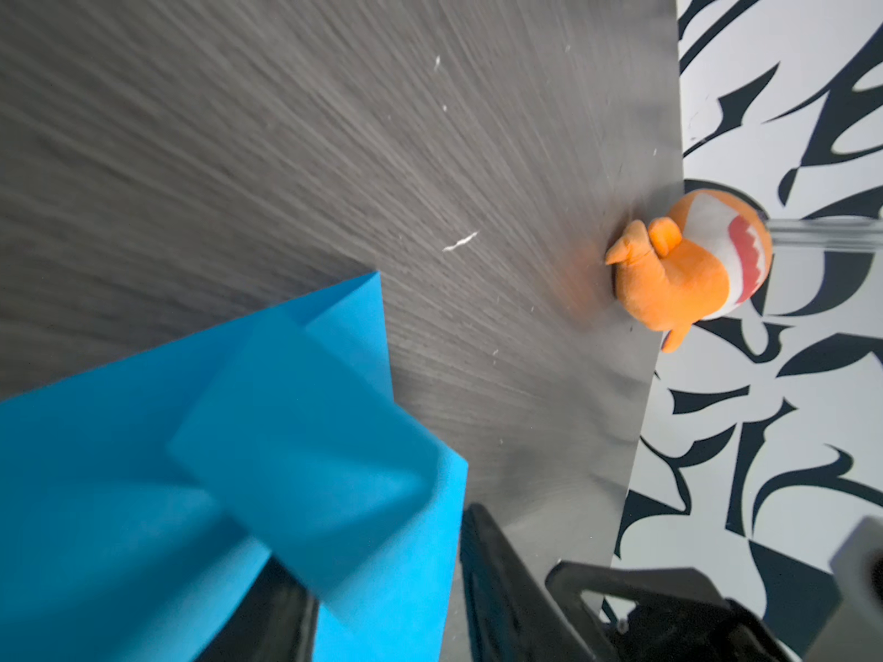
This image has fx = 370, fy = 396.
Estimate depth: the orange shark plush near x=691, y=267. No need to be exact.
Around 33 cm.
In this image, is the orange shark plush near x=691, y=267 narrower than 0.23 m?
yes
